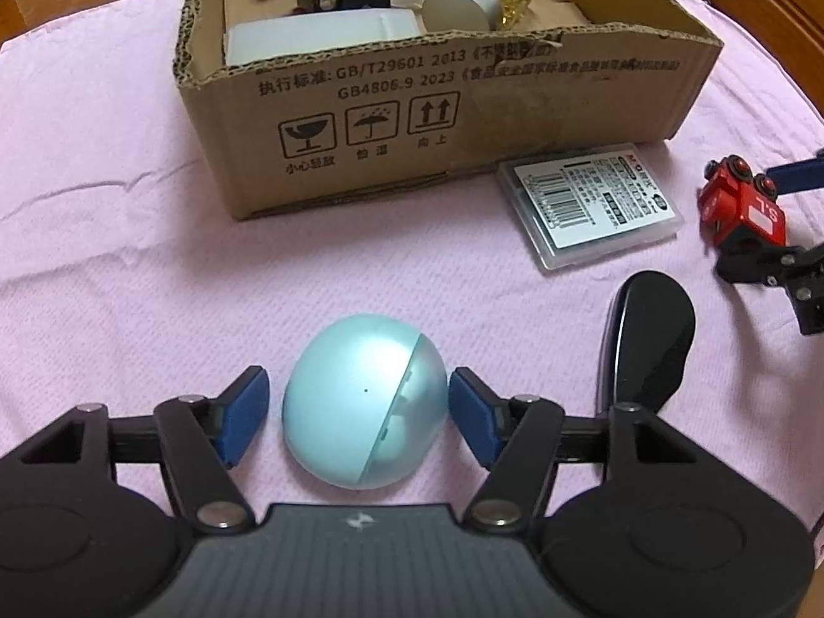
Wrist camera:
Q1. What is the direct line distance between the pale blue egg-shaped case at (366, 394) and the cardboard box at (380, 117)? Give it in inches.
A1. roughly 3.8 inches

Q2. Determine whether the pale blue egg-shaped case is narrower than 4 inches. Yes or no?
A2. yes

Q3. Order the cardboard box at (380, 117) and the pale blue egg-shaped case by distance to the camera: which is closest?
A3. the pale blue egg-shaped case

